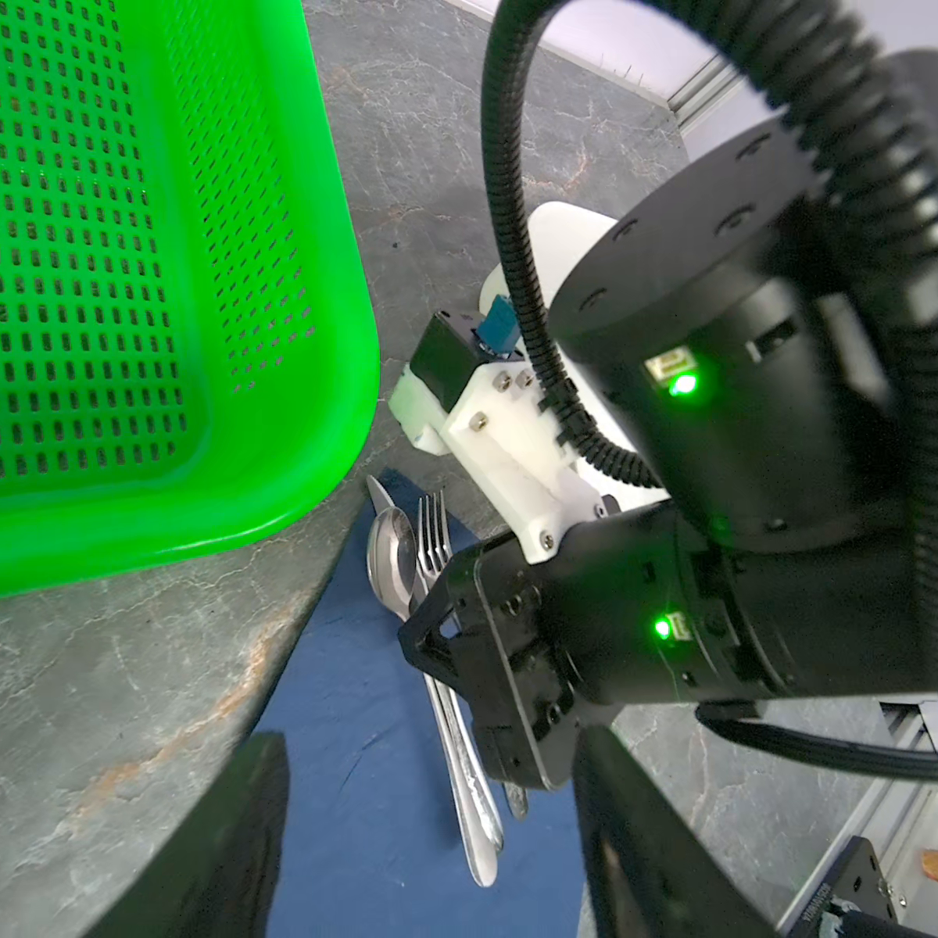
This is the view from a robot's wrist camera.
Operator question: is the green perforated basket at x=18, y=340 on the right of the gripper? Yes or no? -> No
Is the gripper going to be short of the green perforated basket at x=18, y=340 even after moving 7 cm in the direction it points? Yes or no? -> Yes
What's the approach-axis offset to the fork at x=430, y=545 from the fingertips? Report lengths in cm. -> 17.8 cm
What's the sideways correction so the jaws line up with the fork at x=430, y=545? Report lengths in cm. -> Right: 0.8 cm
Find the gripper-frame vertical offset from the pointing axis to the green perforated basket at x=18, y=340. Report lengths in cm. -> Up: 3.4 cm
